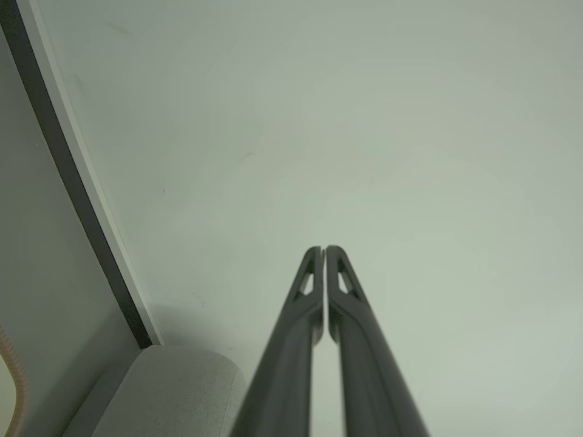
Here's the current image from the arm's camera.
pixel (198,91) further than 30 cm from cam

yes

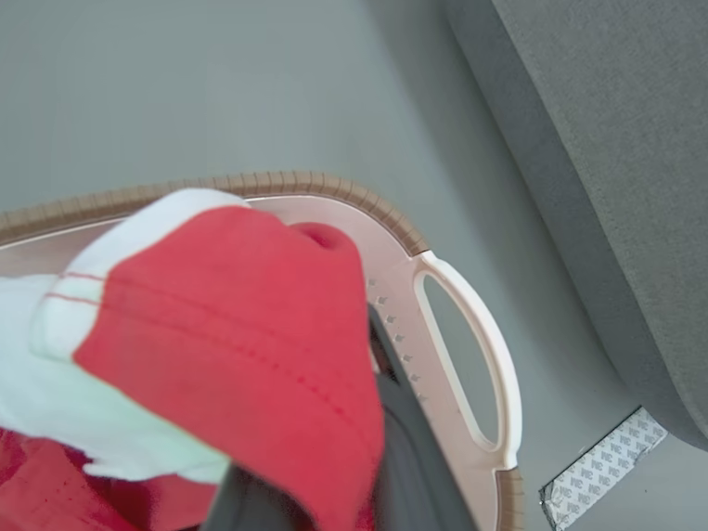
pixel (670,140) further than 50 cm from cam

no

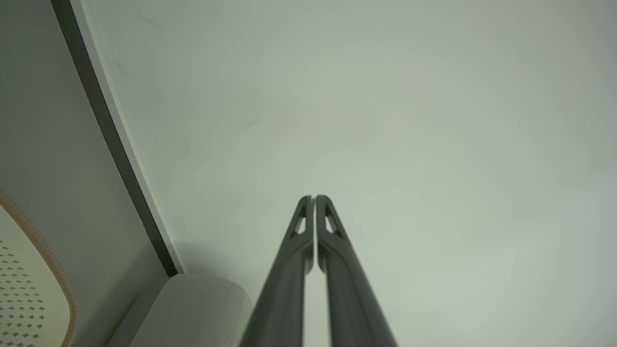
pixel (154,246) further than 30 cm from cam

yes

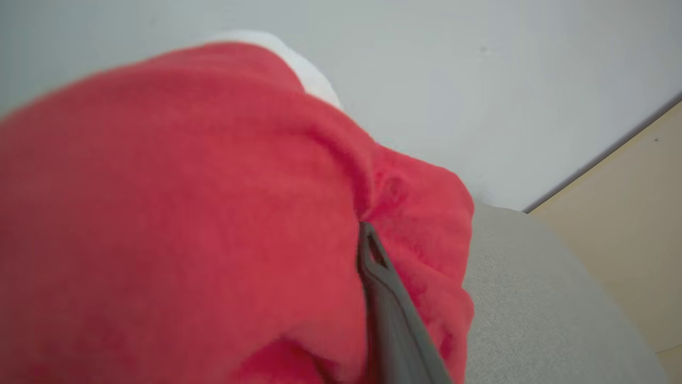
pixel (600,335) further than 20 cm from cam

yes

